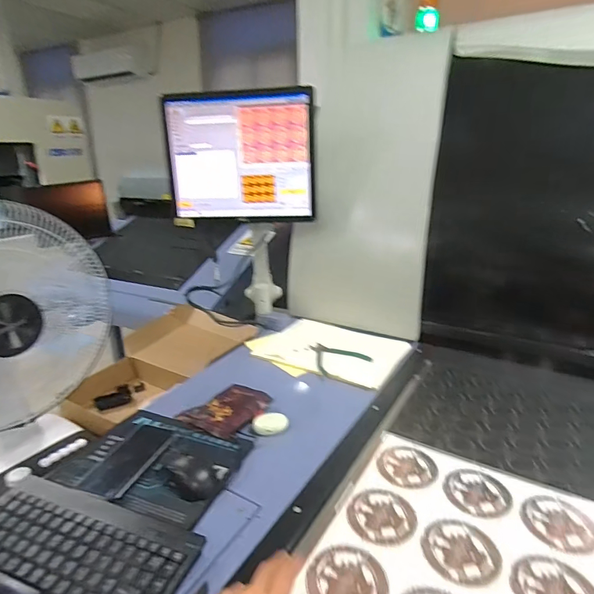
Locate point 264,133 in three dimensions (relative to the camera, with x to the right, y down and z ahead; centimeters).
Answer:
(-7.7, -38.4, 98.3)

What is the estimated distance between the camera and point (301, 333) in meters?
1.067

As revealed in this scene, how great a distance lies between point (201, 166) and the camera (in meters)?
1.026

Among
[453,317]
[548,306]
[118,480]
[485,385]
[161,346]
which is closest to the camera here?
[118,480]

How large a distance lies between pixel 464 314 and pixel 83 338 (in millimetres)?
1642

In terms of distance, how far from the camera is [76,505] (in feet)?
1.764

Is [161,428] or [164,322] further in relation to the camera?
[164,322]

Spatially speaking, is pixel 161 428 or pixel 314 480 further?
pixel 161 428

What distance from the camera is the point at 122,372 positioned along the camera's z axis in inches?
55.52

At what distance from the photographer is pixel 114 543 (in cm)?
48.7

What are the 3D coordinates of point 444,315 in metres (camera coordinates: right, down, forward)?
(0.722, 0.093, 2.053)

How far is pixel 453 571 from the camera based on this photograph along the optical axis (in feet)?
1.569

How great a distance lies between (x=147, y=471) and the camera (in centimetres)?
62.6

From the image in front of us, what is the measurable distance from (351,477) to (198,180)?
2.523 ft

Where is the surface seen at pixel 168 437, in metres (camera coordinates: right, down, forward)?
(-0.210, 0.230, 0.687)

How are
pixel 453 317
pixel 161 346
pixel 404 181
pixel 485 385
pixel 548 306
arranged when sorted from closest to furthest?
pixel 485 385 < pixel 404 181 < pixel 161 346 < pixel 548 306 < pixel 453 317

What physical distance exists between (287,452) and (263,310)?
0.523 metres

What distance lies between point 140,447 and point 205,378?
24.4cm

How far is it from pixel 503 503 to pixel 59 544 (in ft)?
1.846

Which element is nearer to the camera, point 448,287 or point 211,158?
point 211,158

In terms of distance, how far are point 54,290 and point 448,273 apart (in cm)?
168.2

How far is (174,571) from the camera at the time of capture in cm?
45.7

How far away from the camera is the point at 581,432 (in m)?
0.698
